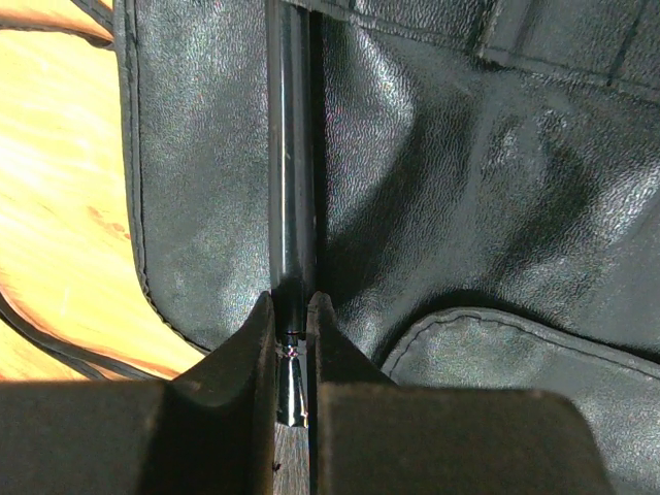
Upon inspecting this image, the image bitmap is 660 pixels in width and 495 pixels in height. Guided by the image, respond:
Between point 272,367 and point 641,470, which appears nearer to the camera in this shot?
point 272,367

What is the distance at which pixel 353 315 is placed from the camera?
0.15 metres

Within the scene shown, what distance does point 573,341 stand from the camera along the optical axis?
0.425 feet

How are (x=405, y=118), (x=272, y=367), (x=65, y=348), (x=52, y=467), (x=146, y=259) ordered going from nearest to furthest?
(x=52, y=467) → (x=272, y=367) → (x=405, y=118) → (x=146, y=259) → (x=65, y=348)

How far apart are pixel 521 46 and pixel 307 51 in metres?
0.05

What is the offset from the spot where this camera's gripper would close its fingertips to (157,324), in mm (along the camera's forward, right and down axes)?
(40, -64, 15)

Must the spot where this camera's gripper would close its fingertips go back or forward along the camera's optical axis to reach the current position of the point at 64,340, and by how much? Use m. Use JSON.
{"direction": "forward", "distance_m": 0.067}

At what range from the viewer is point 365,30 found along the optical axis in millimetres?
108

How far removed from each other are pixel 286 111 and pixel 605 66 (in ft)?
0.24

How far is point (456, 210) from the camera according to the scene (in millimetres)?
123

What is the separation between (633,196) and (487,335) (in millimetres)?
55

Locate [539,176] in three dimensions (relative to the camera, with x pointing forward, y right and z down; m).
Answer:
(0.112, 0.052, -0.018)

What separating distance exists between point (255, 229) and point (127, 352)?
107 millimetres

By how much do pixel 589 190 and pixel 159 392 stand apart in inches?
4.40

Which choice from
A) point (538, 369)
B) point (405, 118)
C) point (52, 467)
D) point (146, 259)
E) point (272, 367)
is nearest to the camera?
point (52, 467)

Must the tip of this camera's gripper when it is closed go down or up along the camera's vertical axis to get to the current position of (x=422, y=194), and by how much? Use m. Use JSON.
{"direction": "up", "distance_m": 0.033}

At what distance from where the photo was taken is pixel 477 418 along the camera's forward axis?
32 mm

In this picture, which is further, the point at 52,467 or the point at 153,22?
the point at 153,22

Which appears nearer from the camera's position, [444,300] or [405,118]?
[405,118]

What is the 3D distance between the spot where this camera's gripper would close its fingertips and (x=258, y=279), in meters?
0.02

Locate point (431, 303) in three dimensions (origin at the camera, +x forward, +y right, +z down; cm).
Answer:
(13.9, 3.2, 1.7)

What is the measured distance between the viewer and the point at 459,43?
0.10 meters

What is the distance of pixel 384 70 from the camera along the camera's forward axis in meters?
0.11

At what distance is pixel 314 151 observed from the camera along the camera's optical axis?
12.7 centimetres

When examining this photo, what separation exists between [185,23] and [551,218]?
0.368 ft

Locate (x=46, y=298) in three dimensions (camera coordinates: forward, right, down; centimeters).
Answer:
(20.4, -13.4, 2.4)

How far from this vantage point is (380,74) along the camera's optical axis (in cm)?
11.1
